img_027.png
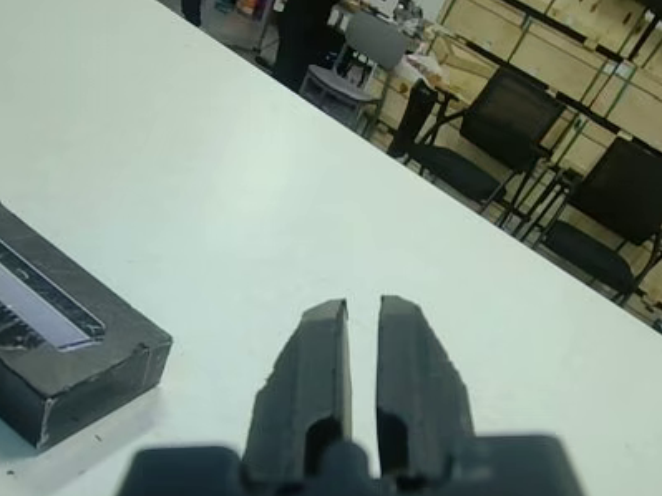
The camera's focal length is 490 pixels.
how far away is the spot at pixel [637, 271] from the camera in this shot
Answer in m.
About 2.62 meters.
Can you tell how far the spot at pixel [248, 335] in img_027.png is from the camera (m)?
About 0.25 meters.
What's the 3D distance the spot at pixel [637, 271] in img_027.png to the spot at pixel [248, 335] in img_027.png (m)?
About 2.92 meters.
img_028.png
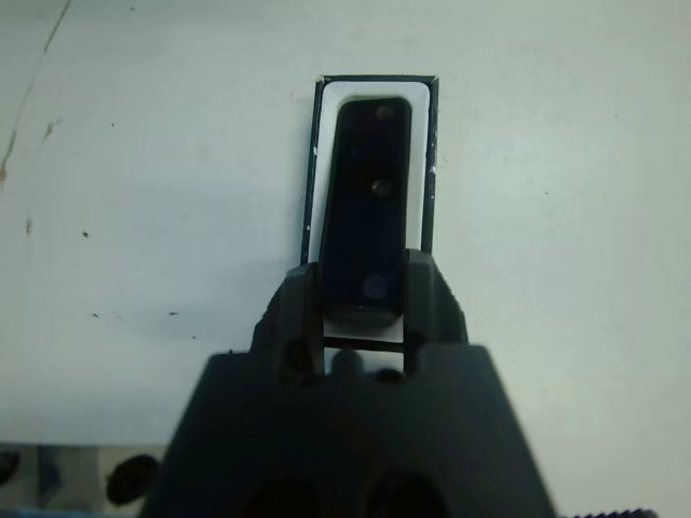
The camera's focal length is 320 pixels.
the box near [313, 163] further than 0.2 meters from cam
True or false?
False.
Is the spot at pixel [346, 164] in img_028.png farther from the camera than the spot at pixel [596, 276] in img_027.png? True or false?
False.
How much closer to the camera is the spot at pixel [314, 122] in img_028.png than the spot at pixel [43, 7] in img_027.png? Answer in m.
0.45 meters.
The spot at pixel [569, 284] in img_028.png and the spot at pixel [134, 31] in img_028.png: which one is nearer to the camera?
The spot at pixel [569, 284] in img_028.png.
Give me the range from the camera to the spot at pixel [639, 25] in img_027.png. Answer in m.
About 2.82 meters.
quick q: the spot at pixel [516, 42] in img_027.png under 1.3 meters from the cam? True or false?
False.
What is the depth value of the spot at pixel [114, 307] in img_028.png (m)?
About 0.14 meters.
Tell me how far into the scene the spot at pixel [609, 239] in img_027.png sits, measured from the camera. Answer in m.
About 2.65 meters.
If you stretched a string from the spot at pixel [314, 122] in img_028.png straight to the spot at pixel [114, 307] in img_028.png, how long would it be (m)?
About 0.12 meters.
